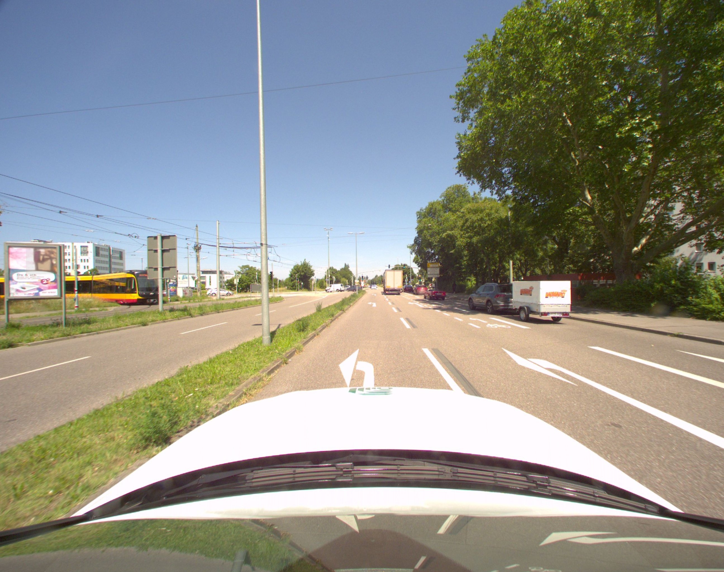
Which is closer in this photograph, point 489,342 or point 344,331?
point 489,342

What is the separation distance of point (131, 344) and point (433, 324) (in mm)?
9776

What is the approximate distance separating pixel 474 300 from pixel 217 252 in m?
32.2

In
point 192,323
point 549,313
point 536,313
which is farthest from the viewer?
point 192,323

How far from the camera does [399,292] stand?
40.4 metres

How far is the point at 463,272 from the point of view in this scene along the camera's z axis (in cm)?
4221

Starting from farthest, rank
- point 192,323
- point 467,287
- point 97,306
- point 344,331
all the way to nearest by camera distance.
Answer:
point 467,287
point 97,306
point 192,323
point 344,331

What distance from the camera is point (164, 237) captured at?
15.3 meters

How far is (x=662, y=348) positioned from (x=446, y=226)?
32.0 metres

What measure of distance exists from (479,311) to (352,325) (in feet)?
28.8

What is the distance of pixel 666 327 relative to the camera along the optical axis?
28.3 ft

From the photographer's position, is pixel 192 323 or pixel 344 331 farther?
pixel 192 323

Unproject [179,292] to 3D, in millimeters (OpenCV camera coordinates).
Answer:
(-27721, 1097, 39990)

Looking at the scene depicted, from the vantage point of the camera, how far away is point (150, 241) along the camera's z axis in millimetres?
15481

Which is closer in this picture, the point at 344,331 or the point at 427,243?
the point at 344,331

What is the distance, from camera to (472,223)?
29.2 metres

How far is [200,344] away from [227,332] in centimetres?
211

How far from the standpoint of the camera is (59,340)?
8.94 m

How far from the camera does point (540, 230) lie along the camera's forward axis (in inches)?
725

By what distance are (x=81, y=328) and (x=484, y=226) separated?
37.1 metres

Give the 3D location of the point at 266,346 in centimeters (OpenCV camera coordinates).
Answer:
(-234, 143, 630)

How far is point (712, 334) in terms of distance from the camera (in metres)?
7.39

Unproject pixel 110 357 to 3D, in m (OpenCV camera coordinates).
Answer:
(-6.01, 1.69, 6.36)
